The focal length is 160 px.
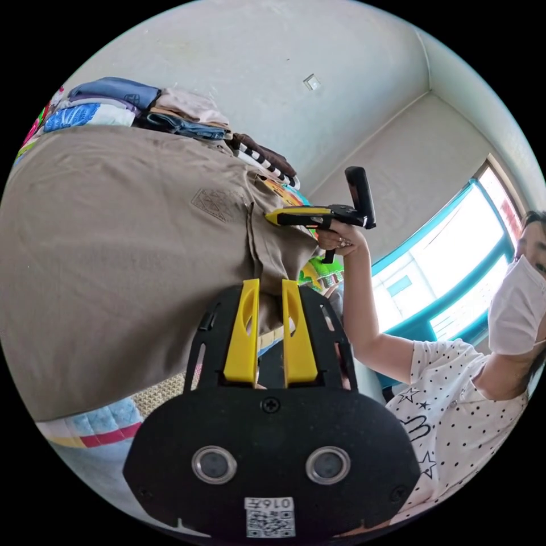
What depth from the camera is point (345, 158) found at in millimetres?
1510

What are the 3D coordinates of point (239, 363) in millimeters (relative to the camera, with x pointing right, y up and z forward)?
(-16, -38, 65)

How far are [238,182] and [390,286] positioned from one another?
221.1 centimetres

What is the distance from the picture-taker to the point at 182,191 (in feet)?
0.801

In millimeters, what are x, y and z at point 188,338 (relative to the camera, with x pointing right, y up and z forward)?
(-88, -60, 140)

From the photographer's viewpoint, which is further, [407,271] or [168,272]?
[407,271]

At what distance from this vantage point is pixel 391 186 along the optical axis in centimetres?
133.4

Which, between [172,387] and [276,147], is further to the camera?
[276,147]

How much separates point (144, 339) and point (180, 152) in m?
0.493

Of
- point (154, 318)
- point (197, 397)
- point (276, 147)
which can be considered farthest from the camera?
point (276, 147)

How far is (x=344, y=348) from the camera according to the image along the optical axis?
0.071 meters

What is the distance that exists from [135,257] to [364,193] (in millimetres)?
342

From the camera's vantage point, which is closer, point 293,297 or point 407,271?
point 293,297

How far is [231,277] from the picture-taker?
0.211 meters

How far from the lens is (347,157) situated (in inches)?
59.18

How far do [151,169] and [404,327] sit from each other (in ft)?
8.172

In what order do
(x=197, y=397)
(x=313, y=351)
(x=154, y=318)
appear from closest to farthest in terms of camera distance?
1. (x=197, y=397)
2. (x=313, y=351)
3. (x=154, y=318)

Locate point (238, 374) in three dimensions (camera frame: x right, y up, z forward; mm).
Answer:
(-16, -41, 60)

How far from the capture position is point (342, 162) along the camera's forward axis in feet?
5.131

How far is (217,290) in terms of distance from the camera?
0.187 m

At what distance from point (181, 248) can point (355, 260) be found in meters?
0.313

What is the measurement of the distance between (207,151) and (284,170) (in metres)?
0.483

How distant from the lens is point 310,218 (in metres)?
0.261
